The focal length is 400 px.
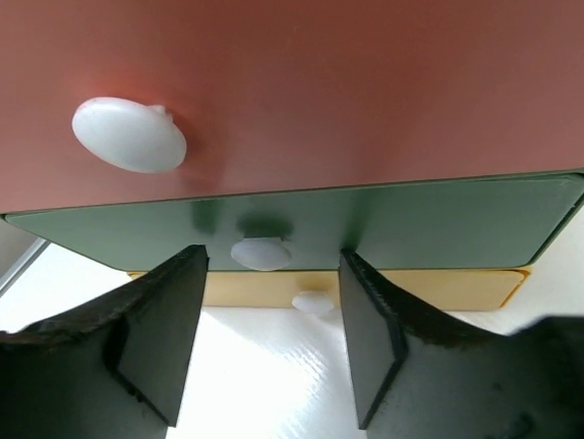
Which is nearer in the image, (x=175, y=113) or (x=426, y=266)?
(x=175, y=113)

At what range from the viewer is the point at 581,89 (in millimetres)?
68

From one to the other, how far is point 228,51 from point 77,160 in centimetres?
6.1

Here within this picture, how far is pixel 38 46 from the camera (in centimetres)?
7.0

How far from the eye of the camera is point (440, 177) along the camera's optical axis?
0.098 m

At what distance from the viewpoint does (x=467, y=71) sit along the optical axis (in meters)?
0.067

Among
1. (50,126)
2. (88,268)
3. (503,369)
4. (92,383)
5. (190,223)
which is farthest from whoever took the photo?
(88,268)

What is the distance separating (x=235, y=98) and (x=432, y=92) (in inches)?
1.46

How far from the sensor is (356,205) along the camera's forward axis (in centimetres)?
11.6

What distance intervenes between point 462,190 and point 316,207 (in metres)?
0.040

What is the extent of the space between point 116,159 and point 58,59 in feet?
0.074

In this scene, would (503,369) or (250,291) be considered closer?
(503,369)

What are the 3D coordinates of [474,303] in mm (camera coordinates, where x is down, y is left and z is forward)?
(40, -87, 191)

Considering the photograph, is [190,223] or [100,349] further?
[190,223]

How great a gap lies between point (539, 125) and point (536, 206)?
3.7 centimetres

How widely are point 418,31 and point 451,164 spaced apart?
3.9cm

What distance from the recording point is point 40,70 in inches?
2.97

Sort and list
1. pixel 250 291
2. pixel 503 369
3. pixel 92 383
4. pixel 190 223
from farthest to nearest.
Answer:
pixel 250 291
pixel 190 223
pixel 92 383
pixel 503 369

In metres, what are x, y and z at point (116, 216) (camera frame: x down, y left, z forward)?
(-0.001, 0.062, 0.139)

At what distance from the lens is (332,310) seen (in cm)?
24.1

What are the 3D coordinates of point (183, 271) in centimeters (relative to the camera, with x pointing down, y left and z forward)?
(1.6, 3.3, 12.1)

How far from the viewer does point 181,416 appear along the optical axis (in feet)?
0.786

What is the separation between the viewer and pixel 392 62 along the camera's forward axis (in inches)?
2.65
